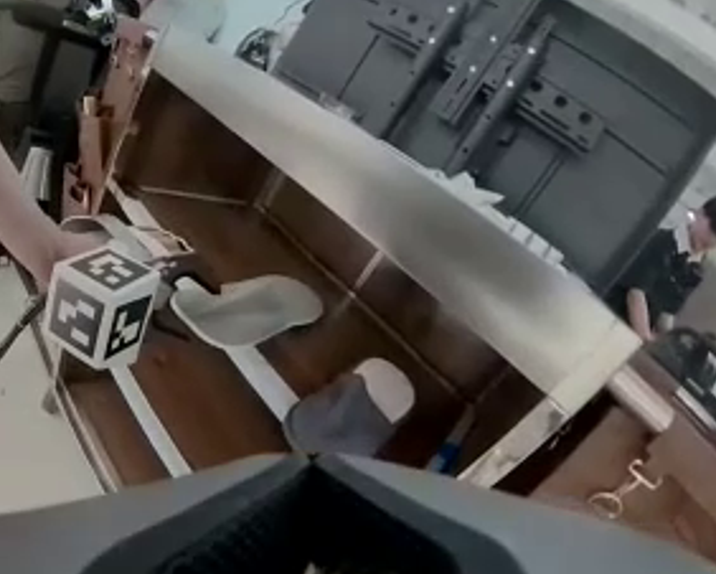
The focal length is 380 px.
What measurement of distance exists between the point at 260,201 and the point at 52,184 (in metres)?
0.66

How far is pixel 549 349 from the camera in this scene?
0.28 metres

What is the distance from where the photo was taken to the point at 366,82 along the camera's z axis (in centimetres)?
101.9

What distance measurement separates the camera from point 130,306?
266 mm

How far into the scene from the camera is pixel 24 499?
27.06 inches

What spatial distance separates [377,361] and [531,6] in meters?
0.89

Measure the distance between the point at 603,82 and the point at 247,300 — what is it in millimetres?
971

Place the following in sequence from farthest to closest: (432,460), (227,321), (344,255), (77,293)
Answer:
(344,255)
(432,460)
(227,321)
(77,293)

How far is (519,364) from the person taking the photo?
0.957ft

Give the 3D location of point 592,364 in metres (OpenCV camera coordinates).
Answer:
(0.177, 0.059, 0.268)

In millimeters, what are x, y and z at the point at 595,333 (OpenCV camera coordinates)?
(177, 36, 266)

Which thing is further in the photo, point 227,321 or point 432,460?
point 432,460

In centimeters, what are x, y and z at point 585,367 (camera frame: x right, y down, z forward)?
(17.2, 6.1, 27.1)

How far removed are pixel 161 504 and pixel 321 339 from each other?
1.890 feet

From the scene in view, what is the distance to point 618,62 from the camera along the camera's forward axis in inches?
30.86

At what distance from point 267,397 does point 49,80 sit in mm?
1050

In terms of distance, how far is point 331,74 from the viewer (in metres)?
1.06

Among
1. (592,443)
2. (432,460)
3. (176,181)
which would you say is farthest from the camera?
(176,181)

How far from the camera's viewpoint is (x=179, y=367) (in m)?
0.78

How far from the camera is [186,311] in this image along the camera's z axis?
1.401 ft

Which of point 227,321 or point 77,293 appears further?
point 227,321

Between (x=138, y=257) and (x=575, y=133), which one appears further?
(x=575, y=133)

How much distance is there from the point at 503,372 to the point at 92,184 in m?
0.90
